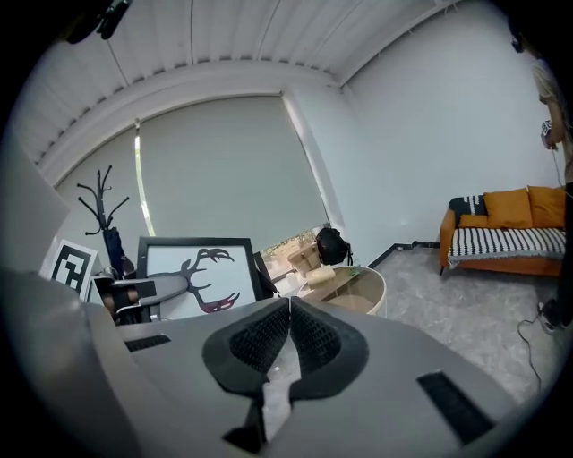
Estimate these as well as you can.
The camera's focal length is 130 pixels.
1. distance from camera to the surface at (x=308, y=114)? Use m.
About 1.330 m.
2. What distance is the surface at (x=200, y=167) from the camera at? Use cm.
110.9 cm from the camera.
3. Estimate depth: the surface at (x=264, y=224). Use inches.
Close to 52.8 in.
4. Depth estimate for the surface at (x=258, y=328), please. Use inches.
Maybe 2.7 in.
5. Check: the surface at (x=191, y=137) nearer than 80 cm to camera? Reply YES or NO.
NO
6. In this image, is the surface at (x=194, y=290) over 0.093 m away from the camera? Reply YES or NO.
YES
